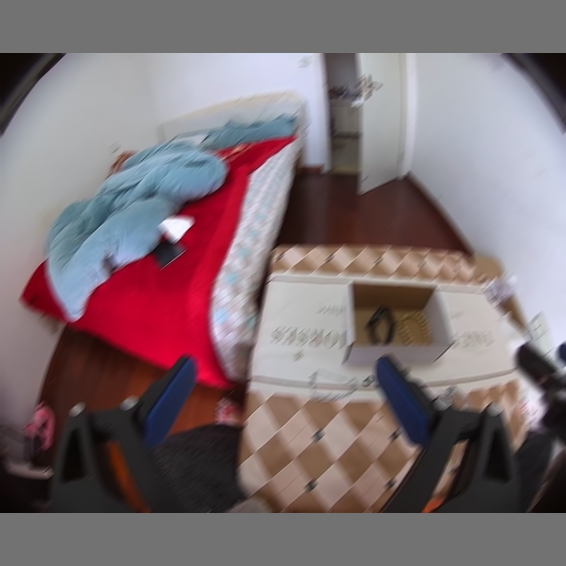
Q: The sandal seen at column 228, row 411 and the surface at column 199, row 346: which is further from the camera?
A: sandal seen at column 228, row 411
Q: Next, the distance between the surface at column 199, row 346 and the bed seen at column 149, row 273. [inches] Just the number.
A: 8.7
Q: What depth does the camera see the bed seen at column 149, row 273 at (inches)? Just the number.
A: 18.0
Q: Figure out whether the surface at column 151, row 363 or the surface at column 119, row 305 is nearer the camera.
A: surface at column 119, row 305
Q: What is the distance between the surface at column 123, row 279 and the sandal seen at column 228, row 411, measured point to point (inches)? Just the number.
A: 21.7
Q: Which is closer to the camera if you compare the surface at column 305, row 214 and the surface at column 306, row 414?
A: surface at column 306, row 414
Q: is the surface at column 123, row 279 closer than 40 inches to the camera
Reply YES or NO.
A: YES
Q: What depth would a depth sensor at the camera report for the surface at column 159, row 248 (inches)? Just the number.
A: 21.7
